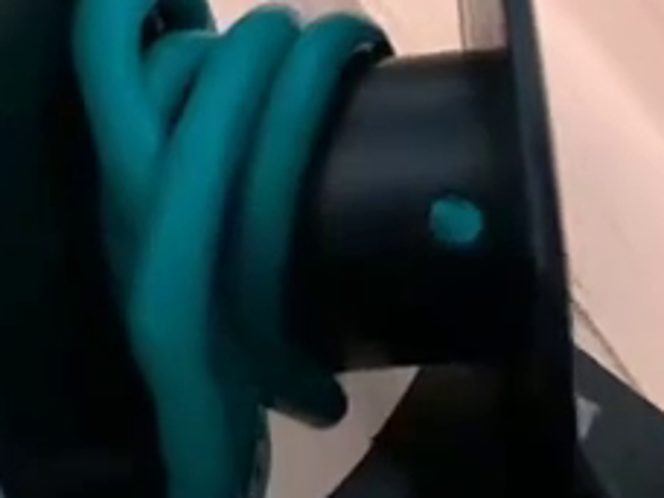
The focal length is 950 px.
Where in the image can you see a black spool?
(388,196)

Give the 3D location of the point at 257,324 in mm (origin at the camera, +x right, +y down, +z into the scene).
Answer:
(-7, 7, 89)

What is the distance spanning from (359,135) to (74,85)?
0.028 m

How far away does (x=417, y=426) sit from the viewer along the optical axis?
3.03 inches

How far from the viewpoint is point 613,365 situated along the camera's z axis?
0.724 feet

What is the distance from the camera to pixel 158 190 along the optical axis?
0.287 feet

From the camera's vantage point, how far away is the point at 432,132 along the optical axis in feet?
0.293

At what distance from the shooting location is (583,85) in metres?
0.241

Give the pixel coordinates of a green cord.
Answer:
(208, 196)

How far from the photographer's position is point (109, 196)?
9.1 cm

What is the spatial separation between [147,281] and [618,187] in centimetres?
17.3

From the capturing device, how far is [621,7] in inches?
9.73

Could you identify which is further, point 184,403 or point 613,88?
point 613,88

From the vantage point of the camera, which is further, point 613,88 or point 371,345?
point 613,88

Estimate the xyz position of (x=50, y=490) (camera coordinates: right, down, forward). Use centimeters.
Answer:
(-2.5, 2.1, 8.6)

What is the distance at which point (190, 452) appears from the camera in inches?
3.50

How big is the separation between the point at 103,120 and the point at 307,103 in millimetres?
19

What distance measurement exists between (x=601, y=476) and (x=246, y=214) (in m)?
0.039
